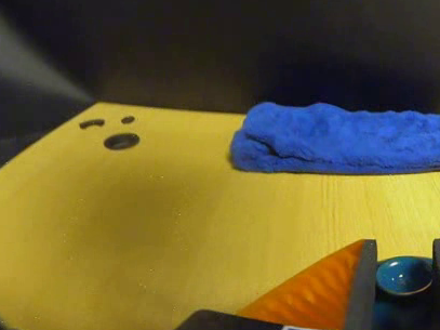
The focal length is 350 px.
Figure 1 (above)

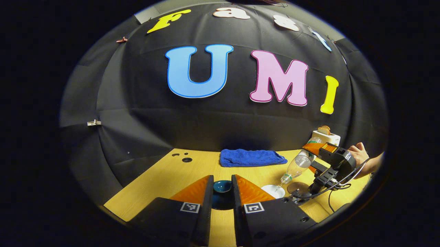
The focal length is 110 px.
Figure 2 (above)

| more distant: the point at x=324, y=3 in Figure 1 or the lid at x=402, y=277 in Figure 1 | The point at x=324, y=3 in Figure 1. |
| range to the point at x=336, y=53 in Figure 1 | 402 mm. |
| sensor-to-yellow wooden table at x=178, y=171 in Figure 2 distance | 383 mm. |
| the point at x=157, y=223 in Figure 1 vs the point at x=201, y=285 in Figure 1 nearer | The point at x=201, y=285 in Figure 1. |
